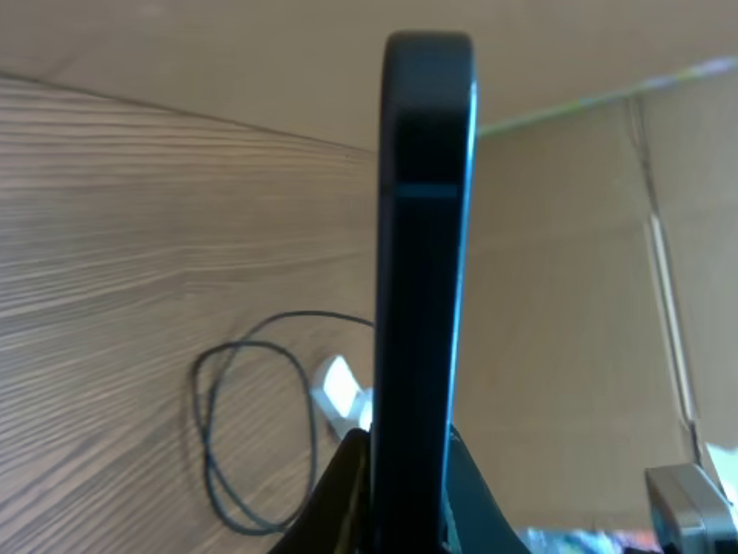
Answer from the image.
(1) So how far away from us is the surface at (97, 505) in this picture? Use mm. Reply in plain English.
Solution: The surface at (97, 505) sits 349 mm from the camera.
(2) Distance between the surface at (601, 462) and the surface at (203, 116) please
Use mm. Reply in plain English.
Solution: The straight-line distance between the surface at (601, 462) and the surface at (203, 116) is 919 mm.
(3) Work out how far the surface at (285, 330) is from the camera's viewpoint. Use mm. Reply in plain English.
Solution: Measured from the camera, the surface at (285, 330) is 578 mm away.
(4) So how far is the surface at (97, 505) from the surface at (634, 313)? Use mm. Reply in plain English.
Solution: Straight-line distance, the surface at (97, 505) to the surface at (634, 313): 867 mm.
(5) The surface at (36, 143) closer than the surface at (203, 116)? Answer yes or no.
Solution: Yes
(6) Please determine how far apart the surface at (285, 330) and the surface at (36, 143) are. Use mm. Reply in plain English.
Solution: Going straight from the surface at (285, 330) to the surface at (36, 143) covers 303 mm.
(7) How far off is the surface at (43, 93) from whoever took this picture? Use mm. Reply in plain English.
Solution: The surface at (43, 93) appears at a camera distance of 370 mm.
